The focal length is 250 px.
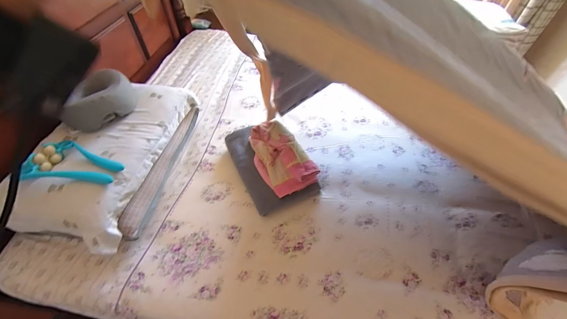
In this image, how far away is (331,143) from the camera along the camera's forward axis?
1.193 metres

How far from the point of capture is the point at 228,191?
101.1cm

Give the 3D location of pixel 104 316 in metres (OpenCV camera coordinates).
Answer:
(-0.553, 0.486, 0.772)

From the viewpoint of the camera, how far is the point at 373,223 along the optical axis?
0.923 m

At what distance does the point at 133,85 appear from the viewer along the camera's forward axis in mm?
1008

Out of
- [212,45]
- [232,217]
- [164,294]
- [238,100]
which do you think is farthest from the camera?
[212,45]

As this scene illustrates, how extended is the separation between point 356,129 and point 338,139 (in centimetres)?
11.7

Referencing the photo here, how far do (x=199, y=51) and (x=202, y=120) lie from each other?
64.6cm

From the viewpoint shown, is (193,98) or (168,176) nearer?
(168,176)

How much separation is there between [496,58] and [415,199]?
69.4 cm

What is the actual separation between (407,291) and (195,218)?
75.6 centimetres

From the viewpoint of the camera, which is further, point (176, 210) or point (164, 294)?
point (176, 210)

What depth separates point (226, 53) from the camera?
1.637 m

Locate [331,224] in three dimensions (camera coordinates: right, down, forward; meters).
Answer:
(0.177, 0.239, 0.927)

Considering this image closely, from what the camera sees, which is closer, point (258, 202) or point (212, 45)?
point (258, 202)

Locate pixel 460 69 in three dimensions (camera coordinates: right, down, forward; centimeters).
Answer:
(14.3, -7.2, 20.2)

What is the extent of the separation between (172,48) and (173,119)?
2.820ft

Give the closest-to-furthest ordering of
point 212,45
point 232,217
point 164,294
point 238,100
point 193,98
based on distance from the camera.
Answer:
point 164,294 → point 232,217 → point 193,98 → point 238,100 → point 212,45

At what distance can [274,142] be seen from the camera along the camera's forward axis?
1.007 metres

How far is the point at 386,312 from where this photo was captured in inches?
29.14

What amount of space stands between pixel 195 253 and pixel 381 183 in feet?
2.535

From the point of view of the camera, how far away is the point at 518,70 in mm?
432

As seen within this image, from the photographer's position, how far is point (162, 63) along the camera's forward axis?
152.7 cm
